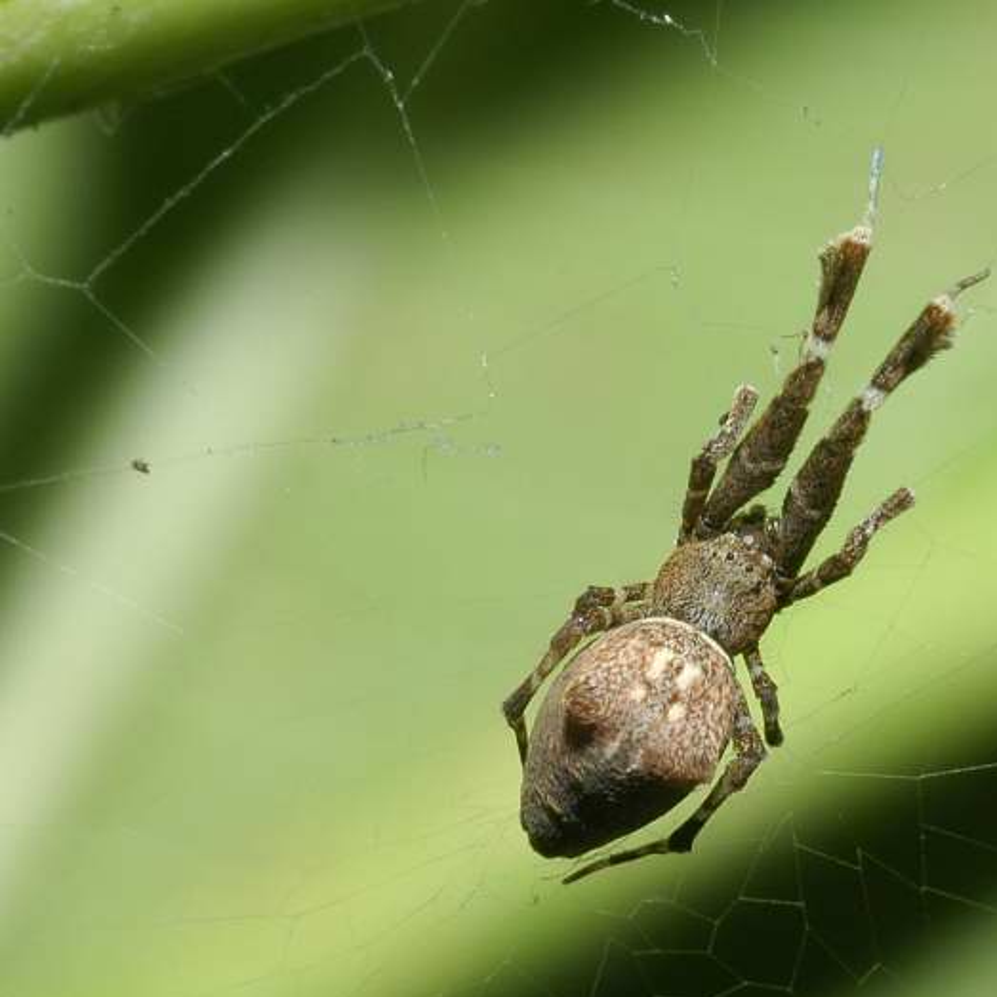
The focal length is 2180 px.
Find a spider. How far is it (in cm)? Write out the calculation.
Pixel: (704, 609)
Endpoints: (555, 854), (984, 271)
Span in the image = sqrt((984 - 555)**2 + (854 - 271)**2) = 724 px
Actual span ~ 1.1 cm
Depth = focal length * actual span / span in the image = 2180 * 1.1 / 724 = 3.3 cm
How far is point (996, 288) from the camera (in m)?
0.037
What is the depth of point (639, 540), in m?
0.039
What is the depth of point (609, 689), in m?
0.033
